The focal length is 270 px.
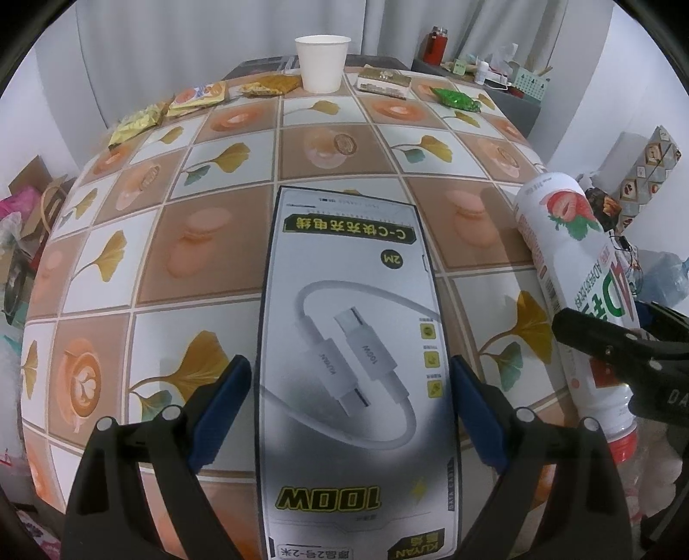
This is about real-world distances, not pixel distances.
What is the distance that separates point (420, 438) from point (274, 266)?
10.0 centimetres

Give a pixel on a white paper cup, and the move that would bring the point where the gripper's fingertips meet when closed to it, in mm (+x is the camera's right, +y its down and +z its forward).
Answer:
(323, 63), offset (-26, -324, 115)

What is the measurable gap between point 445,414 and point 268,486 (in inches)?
3.00

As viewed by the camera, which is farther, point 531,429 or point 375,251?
point 375,251

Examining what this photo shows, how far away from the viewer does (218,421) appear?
0.077m

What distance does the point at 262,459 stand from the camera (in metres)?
0.081

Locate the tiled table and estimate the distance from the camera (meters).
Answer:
(215,241), 0.158 meters

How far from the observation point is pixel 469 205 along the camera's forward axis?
189 mm

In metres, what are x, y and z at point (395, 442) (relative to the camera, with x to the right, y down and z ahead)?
(0.020, 0.059, 0.089)

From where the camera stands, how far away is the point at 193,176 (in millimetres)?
192

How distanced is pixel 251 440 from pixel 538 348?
17.4 centimetres

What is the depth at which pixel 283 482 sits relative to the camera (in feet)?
0.252

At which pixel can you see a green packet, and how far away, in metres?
(454, 99), 0.287 metres

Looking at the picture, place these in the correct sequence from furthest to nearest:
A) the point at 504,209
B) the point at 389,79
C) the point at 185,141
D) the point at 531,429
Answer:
the point at 389,79, the point at 185,141, the point at 504,209, the point at 531,429

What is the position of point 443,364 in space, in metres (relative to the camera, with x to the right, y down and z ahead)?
(0.044, 0.033, 0.110)

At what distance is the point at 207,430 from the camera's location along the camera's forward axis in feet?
0.226

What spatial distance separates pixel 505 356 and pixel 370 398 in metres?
0.090

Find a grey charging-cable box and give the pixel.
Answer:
(353, 345)

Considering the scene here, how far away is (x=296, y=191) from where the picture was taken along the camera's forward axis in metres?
0.149

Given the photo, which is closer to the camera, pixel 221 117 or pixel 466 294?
pixel 466 294

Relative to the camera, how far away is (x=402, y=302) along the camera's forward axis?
0.123 m

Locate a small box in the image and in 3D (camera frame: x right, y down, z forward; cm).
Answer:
[383,82], at (5.5, -28.6, 28.1)
